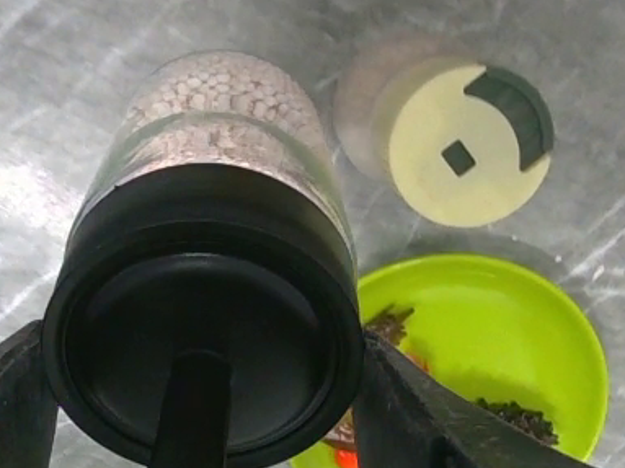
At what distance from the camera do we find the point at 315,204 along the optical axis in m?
0.145

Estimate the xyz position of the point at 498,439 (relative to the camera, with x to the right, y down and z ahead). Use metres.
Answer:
(0.023, 0.026, 0.090)

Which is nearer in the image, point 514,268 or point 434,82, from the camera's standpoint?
point 434,82

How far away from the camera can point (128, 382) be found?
0.428 feet

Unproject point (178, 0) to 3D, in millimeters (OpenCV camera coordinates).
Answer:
(-56, -97, 292)

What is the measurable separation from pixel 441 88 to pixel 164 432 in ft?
0.438

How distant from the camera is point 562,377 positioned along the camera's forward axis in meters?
0.340

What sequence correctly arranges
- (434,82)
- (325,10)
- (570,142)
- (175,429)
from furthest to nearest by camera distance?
1. (570,142)
2. (325,10)
3. (434,82)
4. (175,429)

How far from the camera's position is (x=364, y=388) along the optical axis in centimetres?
13.6

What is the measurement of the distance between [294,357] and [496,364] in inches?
9.17

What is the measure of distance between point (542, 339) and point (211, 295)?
24.8 centimetres

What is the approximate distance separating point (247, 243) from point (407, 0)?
0.207 m

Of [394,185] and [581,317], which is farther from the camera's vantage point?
[581,317]

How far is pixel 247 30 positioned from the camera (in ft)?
0.975

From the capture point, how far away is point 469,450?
8.4cm

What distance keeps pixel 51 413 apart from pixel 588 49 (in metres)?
0.267

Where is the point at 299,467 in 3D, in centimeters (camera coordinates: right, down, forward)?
(-0.7, 11.2, 33.7)

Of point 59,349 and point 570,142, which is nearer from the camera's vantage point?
point 59,349

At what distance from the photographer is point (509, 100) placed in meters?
0.207

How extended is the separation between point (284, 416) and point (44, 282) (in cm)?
22.4

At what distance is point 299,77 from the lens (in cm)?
30.4

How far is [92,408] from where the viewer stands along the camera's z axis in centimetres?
13.2

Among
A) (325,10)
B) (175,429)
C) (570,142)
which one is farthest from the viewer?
(570,142)
